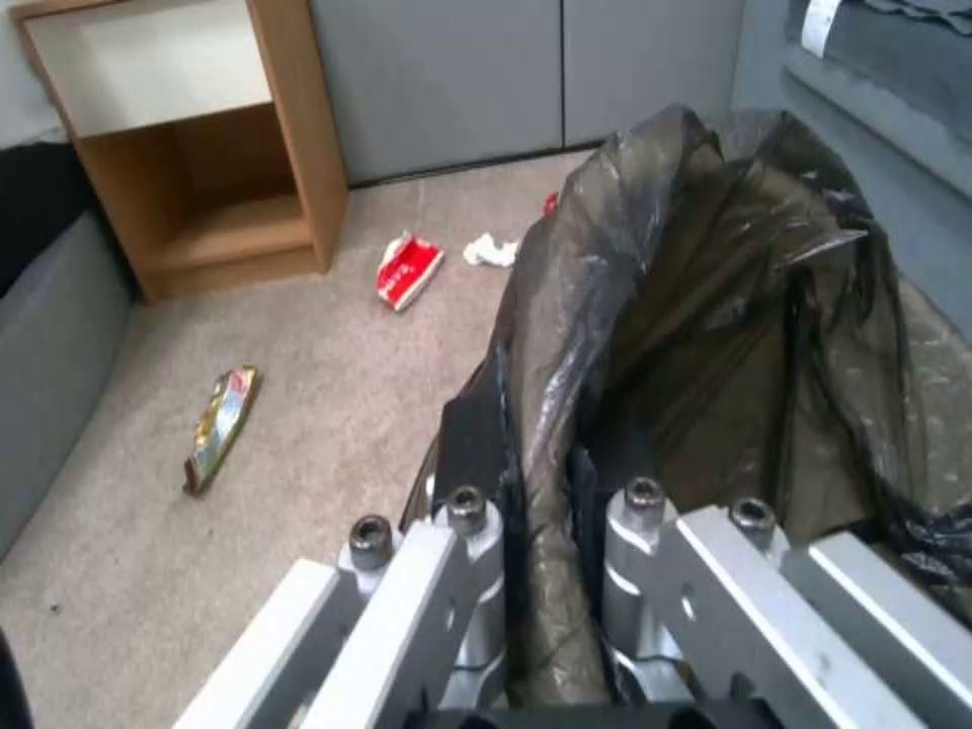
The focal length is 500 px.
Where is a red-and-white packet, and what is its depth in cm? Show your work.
Location: (410, 261)
Edge pixels: (383, 300), (423, 240)
Apparent size = sqrt((423 - 383)**2 + (300 - 240)**2) = 72 px
Physical size ~ 14.4 cm
Distance = focal length * physical size / apparent size = 500 * 14.4 / 72 = 100.0 cm
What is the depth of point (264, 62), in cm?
86.2
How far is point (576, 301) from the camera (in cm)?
12.4
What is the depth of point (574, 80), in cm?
121.4
